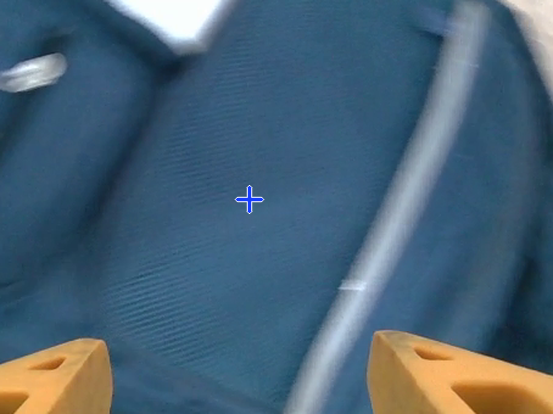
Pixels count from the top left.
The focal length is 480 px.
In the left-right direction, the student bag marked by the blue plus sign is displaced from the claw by 6 mm right.
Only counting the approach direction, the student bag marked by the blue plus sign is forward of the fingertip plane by 110 mm.
